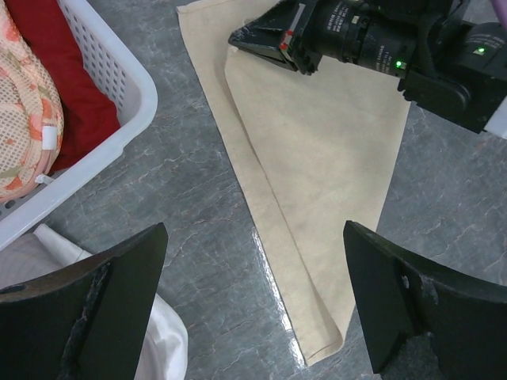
the white basket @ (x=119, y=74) left or right of hand: Left.
finger-to-red cloth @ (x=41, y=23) gap: 0.280 metres.
the white basket depth along approach from the jaw tips: 0.186 metres.
